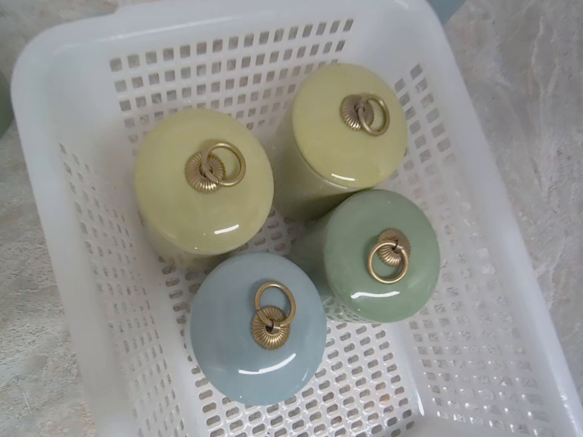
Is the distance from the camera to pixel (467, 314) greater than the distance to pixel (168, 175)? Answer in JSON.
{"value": true}
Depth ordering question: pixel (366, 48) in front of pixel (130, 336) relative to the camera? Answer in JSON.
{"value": false}
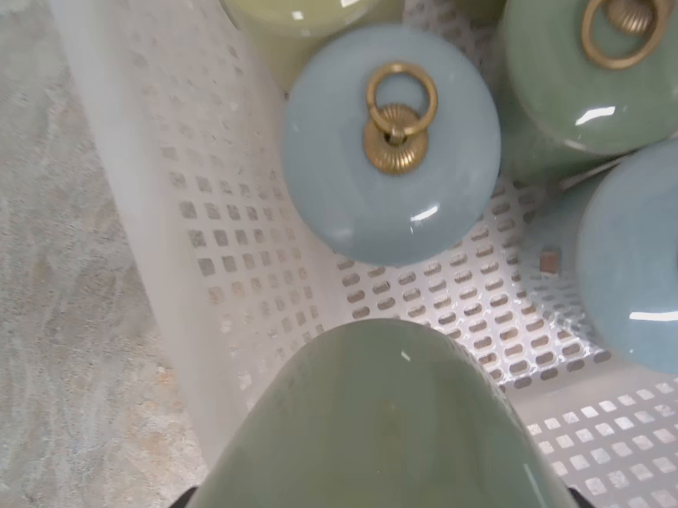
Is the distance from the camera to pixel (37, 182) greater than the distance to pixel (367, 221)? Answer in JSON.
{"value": true}
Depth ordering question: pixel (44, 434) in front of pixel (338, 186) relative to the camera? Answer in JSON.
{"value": false}
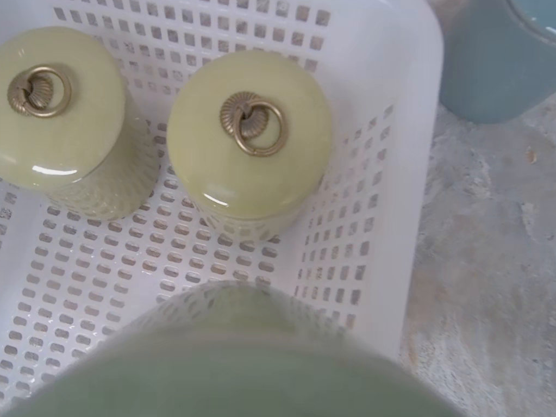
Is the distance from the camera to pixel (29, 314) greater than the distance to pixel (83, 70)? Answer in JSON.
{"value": true}
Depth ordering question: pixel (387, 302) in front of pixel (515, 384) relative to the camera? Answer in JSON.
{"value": true}
